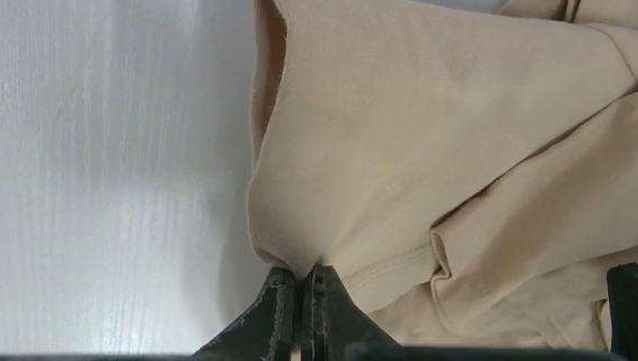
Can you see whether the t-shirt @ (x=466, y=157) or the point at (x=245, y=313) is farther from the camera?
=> the t-shirt @ (x=466, y=157)
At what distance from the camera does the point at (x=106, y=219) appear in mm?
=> around 162 mm
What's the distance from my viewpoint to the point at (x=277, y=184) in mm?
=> around 146 mm
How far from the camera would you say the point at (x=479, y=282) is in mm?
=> around 212 mm
